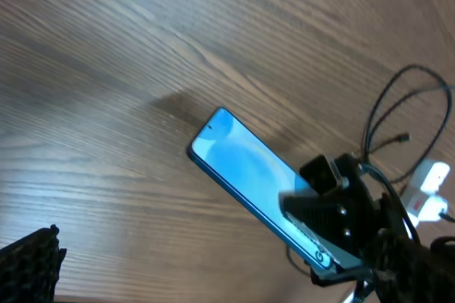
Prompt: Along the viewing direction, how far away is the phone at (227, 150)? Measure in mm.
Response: approximately 252 millimetres

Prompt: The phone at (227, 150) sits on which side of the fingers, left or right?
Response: right

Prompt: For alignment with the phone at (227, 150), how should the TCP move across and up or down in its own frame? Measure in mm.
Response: 18 millimetres to the right / 46 millimetres down

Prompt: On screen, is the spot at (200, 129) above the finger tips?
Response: yes

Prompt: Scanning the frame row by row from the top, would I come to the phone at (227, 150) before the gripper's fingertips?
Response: yes

